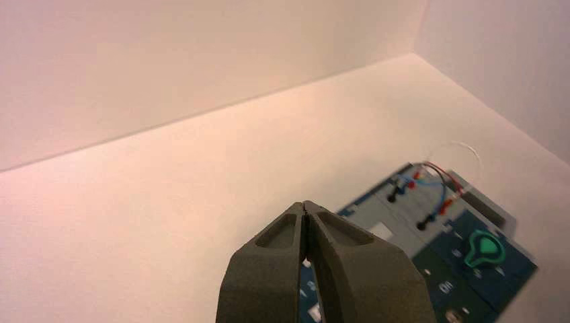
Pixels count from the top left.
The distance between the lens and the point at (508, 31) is 0.62 m.
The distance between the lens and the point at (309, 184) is 0.54 m.
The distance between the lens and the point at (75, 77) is 0.47 m.
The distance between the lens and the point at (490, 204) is 0.44 m.
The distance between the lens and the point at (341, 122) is 0.65 m.
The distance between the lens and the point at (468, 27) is 0.69 m.
